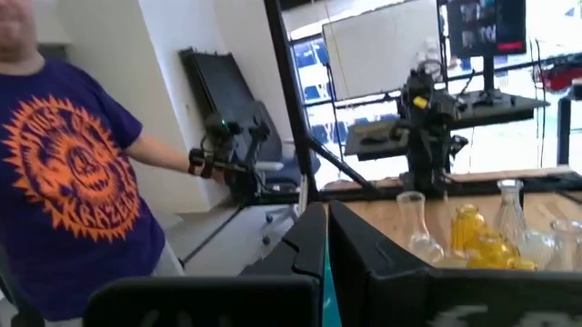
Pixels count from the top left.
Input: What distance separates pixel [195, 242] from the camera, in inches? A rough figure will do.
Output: 111
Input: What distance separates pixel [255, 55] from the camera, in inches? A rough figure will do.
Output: 144
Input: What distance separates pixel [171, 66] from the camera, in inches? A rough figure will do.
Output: 118
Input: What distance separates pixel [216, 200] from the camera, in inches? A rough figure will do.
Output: 138
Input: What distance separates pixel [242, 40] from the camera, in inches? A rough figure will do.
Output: 144
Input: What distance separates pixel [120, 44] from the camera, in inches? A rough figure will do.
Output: 114
